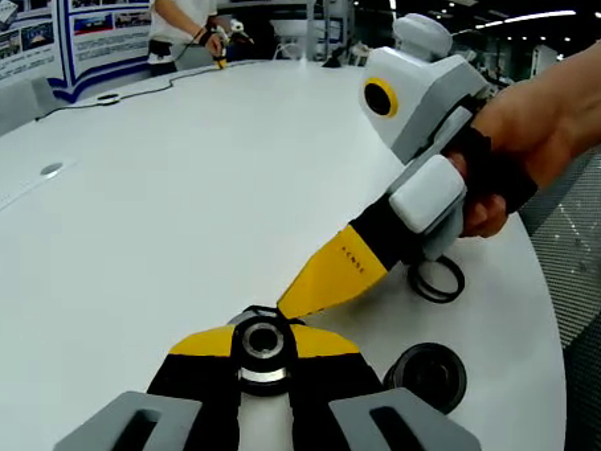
nearer to lens (the small metal wheel at (x=262, y=343) / the person at (x=188, y=0)): small metal wheel
nearer to lens (point (x=266, y=136) / point (x=282, y=102)): point (x=266, y=136)
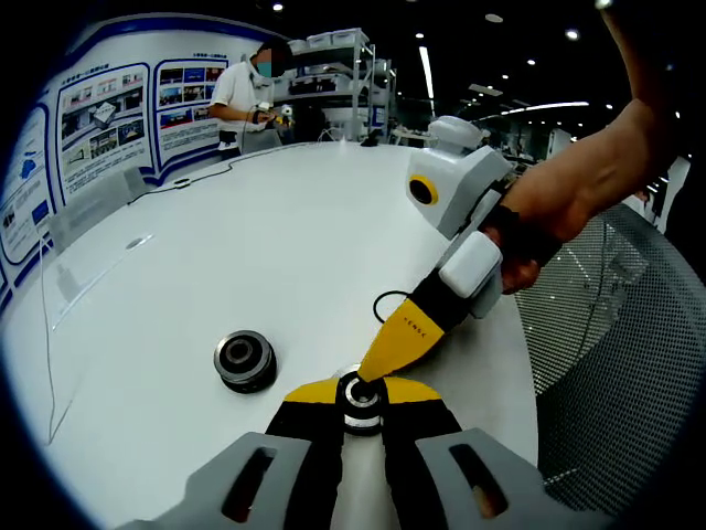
nearer to lens (point (x=488, y=127) / the metal wheel at (x=361, y=399)): metal wheel at (x=361, y=399)
nearer to lens (point (x=258, y=228) / the person at (x=248, y=83)): point (x=258, y=228)
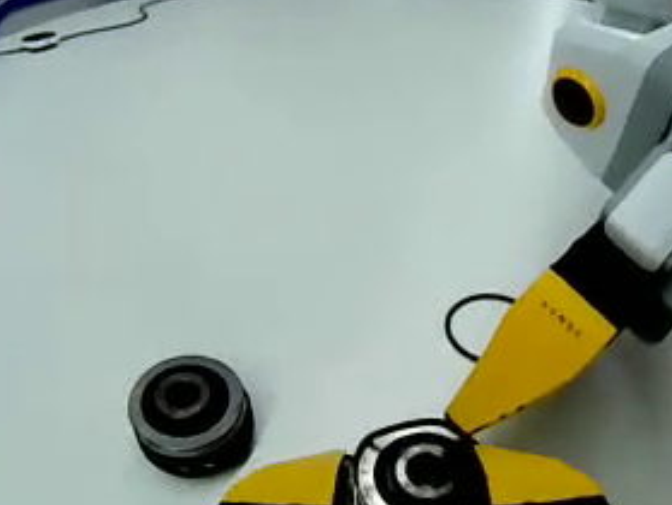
nearer to lens (point (x=576, y=63) / the metal wheel at (x=415, y=484)): metal wheel at (x=415, y=484)
nearer to lens (point (x=177, y=25) / point (x=364, y=340)): point (x=364, y=340)
